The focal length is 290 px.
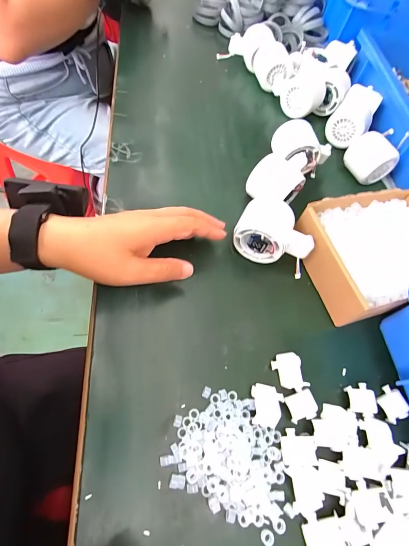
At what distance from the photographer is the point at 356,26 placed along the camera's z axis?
1.801 ft

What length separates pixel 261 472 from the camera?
0.233 metres

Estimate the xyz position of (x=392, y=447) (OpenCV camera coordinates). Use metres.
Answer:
(0.171, 0.159, 0.261)

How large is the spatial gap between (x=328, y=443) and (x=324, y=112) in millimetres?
508

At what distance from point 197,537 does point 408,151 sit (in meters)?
0.526

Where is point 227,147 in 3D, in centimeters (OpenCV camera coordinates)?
(3.5, -19.2, 44.0)

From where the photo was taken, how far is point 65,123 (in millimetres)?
593

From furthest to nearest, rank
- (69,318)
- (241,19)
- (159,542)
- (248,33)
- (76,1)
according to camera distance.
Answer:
(69,318)
(241,19)
(248,33)
(76,1)
(159,542)

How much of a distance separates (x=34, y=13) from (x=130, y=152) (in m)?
0.244

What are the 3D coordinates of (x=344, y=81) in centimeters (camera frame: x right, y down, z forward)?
(23.5, -32.0, 48.3)

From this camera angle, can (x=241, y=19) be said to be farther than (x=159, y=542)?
Yes

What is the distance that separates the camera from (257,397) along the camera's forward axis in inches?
10.30

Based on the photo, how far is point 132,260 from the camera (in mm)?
245

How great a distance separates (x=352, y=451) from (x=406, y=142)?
0.421 meters

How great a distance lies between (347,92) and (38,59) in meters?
0.558

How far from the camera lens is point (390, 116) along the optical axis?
0.463 m

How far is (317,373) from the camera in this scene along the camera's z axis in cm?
29.1

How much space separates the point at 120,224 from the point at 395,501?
1.048 ft

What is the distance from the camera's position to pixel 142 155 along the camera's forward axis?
1.245ft

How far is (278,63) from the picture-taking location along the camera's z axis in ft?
1.616

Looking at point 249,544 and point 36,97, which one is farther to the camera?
point 36,97

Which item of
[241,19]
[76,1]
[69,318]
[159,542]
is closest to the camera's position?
[159,542]

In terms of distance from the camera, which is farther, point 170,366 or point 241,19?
point 241,19
